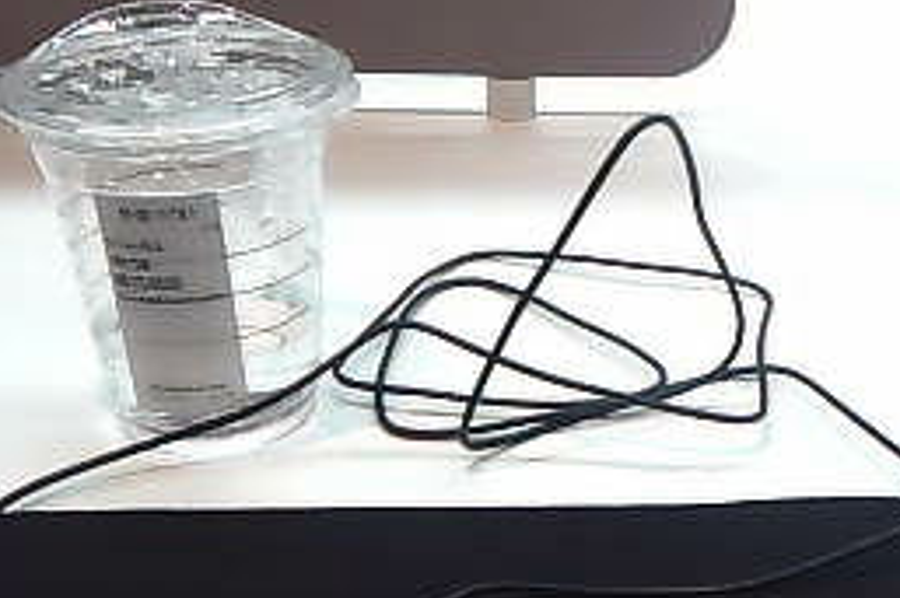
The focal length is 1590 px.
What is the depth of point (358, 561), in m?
0.410
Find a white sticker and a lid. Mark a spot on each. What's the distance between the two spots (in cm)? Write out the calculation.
White sticker: at (162, 239), depth ≈ 42.7 cm
Lid: at (145, 75), depth ≈ 43.8 cm
Offset across the image ≈ 4.7 cm
Depth offset = 43.8 - 42.7 = 1.1 cm
Distance = √(offset across the image² + depth offset²) = √(4.7² + 1.1²) = 4.8 cm
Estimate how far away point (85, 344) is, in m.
0.524
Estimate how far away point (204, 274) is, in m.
0.434
